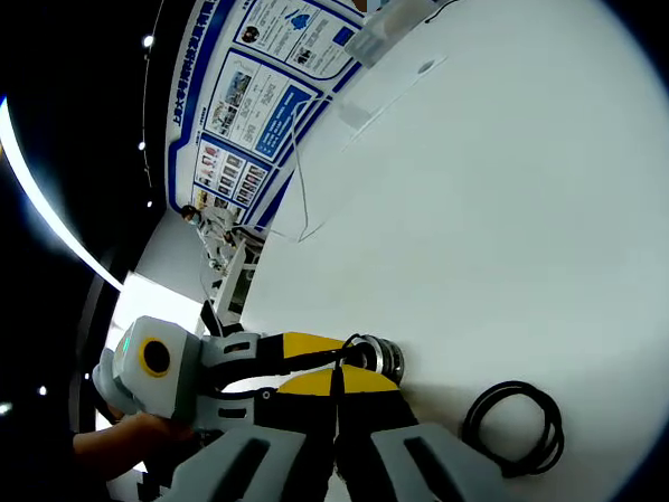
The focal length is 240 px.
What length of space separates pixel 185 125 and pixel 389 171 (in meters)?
3.180

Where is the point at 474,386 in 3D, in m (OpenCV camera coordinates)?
(0.067, 0.065, 0.085)

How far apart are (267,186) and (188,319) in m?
2.707

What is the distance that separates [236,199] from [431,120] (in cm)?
366.5

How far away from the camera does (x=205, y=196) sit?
3418 mm

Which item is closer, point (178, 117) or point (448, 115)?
point (448, 115)

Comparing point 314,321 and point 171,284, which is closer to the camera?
point 314,321

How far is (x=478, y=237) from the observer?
0.404 ft

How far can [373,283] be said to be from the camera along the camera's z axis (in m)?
0.195

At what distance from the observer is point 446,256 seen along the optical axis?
14.0 centimetres

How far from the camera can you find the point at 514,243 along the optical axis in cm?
10.0

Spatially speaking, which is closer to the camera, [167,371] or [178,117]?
[167,371]

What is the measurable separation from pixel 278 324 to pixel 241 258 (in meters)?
1.817

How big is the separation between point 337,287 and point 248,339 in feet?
0.360

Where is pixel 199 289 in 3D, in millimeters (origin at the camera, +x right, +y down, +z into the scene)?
(-2444, 674, 3757)

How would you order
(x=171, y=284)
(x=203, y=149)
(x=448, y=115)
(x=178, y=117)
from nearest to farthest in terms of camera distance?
1. (x=448, y=115)
2. (x=178, y=117)
3. (x=203, y=149)
4. (x=171, y=284)

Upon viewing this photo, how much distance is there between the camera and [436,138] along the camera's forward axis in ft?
0.656

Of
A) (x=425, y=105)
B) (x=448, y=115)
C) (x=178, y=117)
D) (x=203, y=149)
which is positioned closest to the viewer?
(x=448, y=115)

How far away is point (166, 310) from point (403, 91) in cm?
449.4

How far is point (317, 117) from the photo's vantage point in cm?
216.3

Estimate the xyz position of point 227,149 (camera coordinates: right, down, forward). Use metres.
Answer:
(-1.365, -1.306, 2.610)

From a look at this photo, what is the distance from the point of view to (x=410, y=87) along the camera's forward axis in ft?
1.038

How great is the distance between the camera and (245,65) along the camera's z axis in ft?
5.378
